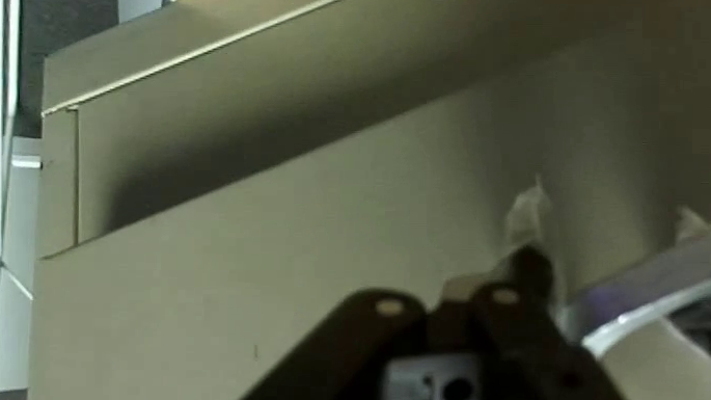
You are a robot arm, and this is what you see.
Question: How far off is the spot at pixel (410, 185) from whoever took this picture?
Answer: 0.208 m

Question: How far off is the spot at pixel (295, 248) from whoever took this picture?
Answer: 0.213 m

Question: How far off is the spot at pixel (168, 28) from whoever took this picture?
Answer: 0.304 m

Question: How far off is the spot at pixel (569, 171) from whoever took this picture?
Answer: 0.189 m

Question: How far off is the spot at pixel (88, 231) from whoever took this picture?
Answer: 0.257 m

